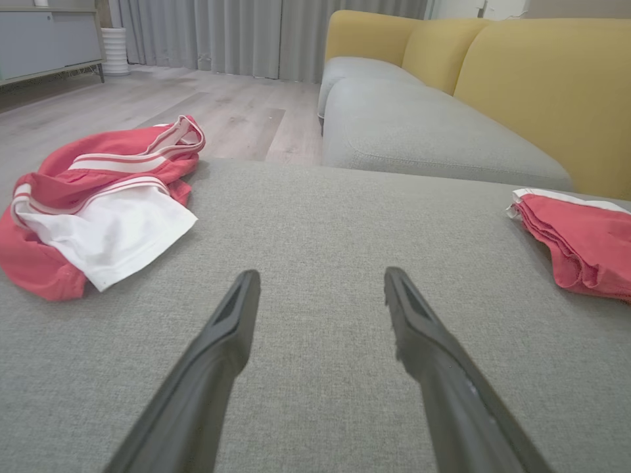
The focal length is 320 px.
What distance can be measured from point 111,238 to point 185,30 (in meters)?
4.039

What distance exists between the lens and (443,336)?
73 millimetres

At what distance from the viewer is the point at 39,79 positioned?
98.33 inches

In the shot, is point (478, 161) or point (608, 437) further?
point (478, 161)

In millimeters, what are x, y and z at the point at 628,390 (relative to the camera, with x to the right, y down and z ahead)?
(218, 107, 205)

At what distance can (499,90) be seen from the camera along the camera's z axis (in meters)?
1.190

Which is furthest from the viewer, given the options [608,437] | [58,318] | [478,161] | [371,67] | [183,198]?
[371,67]

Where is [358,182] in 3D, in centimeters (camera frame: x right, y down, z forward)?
(5.8, -7.2, 43.8)

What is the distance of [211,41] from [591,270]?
407.3 cm

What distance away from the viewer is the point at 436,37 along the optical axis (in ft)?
6.312

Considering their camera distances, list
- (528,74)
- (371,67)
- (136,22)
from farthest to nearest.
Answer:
1. (136,22)
2. (371,67)
3. (528,74)

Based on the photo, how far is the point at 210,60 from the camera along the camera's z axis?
11.733ft

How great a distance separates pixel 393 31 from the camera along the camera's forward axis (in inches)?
101.45

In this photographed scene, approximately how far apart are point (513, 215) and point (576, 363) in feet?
0.666

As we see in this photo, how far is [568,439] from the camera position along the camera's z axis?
0.180 m

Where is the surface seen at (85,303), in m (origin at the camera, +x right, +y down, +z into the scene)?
(-0.166, 0.048, 0.229)

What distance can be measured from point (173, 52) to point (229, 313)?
168.66 inches

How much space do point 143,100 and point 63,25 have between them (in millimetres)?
686

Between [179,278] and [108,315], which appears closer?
[108,315]

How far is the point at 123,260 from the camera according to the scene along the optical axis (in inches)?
9.70

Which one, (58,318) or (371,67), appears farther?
(371,67)

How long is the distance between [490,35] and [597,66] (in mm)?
711

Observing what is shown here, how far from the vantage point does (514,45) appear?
1.138 m
